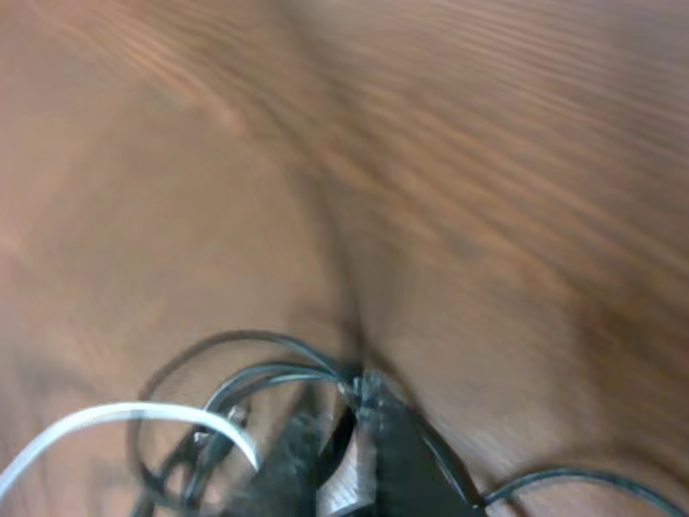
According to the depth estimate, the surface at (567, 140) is 0.229 meters from the camera.
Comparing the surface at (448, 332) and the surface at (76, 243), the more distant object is the surface at (76, 243).
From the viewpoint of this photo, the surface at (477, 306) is 0.217 meters away.
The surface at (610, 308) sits 0.196 meters from the camera.
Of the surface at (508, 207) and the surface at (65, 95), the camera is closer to the surface at (508, 207).
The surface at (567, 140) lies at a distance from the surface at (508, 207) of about 0.044 meters.
